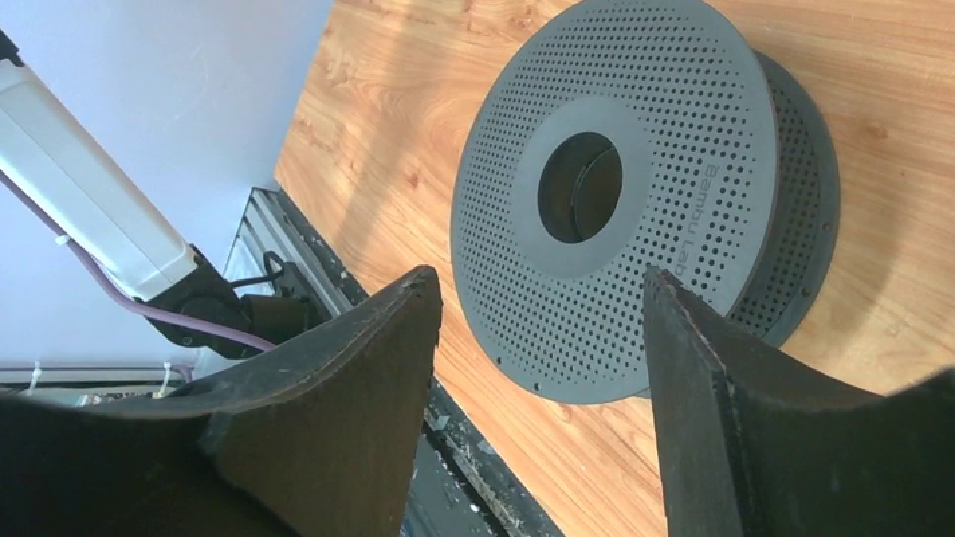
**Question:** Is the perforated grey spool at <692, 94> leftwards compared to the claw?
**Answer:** no

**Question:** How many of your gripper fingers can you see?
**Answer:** I can see two gripper fingers.

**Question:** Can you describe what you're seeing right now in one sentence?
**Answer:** A grey Bambu Lab spool full of small holes lies on a wood-grain surface in front of my two dark gripper fingers, with a white and black arm-like device and a purple cable off to the left.

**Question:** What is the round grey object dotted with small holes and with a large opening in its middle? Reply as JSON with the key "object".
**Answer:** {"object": "spool"}

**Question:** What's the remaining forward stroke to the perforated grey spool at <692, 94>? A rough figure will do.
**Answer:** 108 millimetres ahead.

